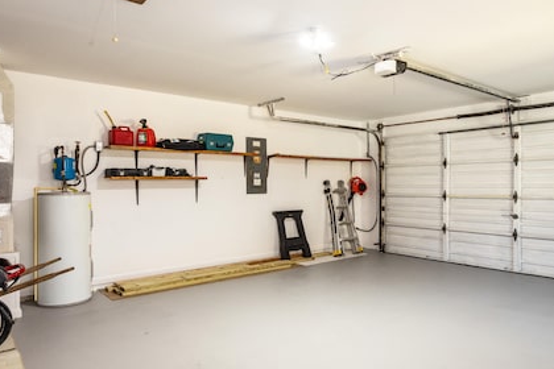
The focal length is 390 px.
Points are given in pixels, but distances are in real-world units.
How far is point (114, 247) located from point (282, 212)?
2.62 m

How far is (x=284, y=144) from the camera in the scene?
22.4ft

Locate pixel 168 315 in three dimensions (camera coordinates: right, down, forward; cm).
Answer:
(-106, 131, 402)

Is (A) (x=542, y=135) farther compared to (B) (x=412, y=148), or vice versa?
(B) (x=412, y=148)

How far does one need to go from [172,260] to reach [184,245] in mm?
253

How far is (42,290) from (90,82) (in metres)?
2.51

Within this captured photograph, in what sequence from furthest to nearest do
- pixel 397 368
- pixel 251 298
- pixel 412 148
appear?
pixel 412 148 → pixel 251 298 → pixel 397 368

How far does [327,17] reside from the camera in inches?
117

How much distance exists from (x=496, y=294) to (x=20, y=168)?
18.7 feet

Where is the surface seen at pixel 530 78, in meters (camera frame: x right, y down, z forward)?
(3.14, -1.31, 4.49)

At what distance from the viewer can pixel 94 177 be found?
16.9 feet

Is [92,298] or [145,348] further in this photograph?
[92,298]

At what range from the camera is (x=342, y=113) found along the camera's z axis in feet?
23.1

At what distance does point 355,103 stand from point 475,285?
3.21 metres

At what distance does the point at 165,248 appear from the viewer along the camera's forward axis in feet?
18.4

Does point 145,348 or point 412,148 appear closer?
point 145,348

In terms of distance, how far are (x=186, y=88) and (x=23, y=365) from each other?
3.59 meters

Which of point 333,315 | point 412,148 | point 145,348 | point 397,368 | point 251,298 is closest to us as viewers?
point 397,368

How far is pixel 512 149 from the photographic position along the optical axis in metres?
5.52

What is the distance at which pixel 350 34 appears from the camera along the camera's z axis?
130 inches

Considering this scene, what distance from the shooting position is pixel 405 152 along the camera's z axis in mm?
7071

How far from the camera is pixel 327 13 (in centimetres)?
290

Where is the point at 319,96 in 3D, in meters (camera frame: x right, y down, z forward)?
(0.65, -1.28, 5.67)
